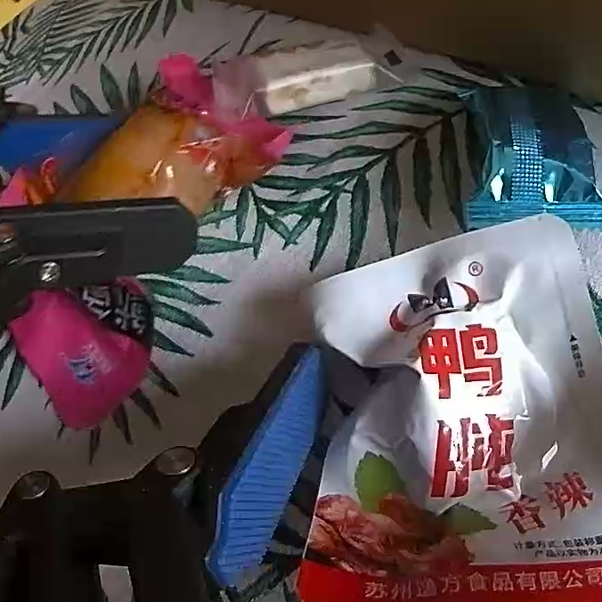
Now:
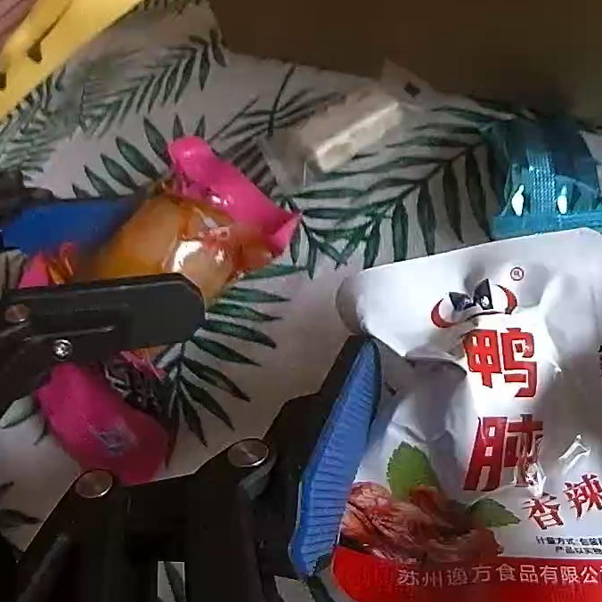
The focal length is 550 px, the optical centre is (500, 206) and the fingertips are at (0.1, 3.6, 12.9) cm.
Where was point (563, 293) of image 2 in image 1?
[526, 283]
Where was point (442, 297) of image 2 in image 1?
[400, 301]
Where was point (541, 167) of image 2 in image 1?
[528, 147]
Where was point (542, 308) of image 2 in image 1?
[505, 302]
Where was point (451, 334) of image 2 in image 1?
[409, 337]
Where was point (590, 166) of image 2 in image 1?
[585, 149]
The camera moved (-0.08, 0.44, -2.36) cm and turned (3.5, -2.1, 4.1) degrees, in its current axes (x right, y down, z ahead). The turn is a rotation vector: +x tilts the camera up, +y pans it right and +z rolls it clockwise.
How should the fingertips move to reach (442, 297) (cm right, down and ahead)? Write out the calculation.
Same point in image 1: (400, 301)
Lens distortion: small
Corrected for the turn = (400, 301) rotated by (-3.5, 2.1, -4.1) degrees = (428, 342)
Shift in y = 342 - 297 = 45 px
Pixels from centre = 342 - 206 = 136 px
Depth = (focal length * move down - pixels from centre * move ahead) / shift = (550 * 0.44 - 136 * (-2.36)) / 45 = (242 - (-320.96)) / 45 = 562.96 / 45 = 12.5 cm
Right of the camera = (x - centre x) * depth / focal length = (442 - 500) * 12.5 / 550 = -1.3 cm
Down from the camera = (y - centre y) * depth / focal length = (297 - 206) * 12.5 / 550 = 2.1 cm
From the fingertips = (right, down, depth) - fingertips = (-1.3, 2.1, 12.5) - (0.1, 3.6, 12.9) = (-1.4, -1.5, -0.4) cm
Would the fingertips close on that exact spot? maybe
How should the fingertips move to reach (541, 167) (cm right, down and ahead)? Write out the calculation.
Same point in image 1: (528, 147)
Lens distortion: small
Corrected for the turn = (528, 147) rotated by (-3.5, 2.1, -4.1) degrees = (545, 178)
Shift in y = 178 - 167 = 11 px
Pixels from centre = 178 - 206 = -28 px
Depth = (focal length * move down - pixels from centre * move ahead) / shift = (550 * 0.44 - (-28) * (-2.36)) / 11 = (242 - 66.08) / 11 = 175.92 / 11 = 16.0 cm
Right of the camera = (x - centre x) * depth / focal length = (541 - 500) * 16.0 / 550 = 1.2 cm
Down from the camera = (y - centre y) * depth / focal length = (167 - 206) * 16.0 / 550 = -1.1 cm
From the fingertips = (right, down, depth) - fingertips = (1.2, -1.1, 16.0) - (0.1, 3.6, 12.9) = (1.1, -4.7, 3.1) cm
Would the fingertips close on that exact spot? no
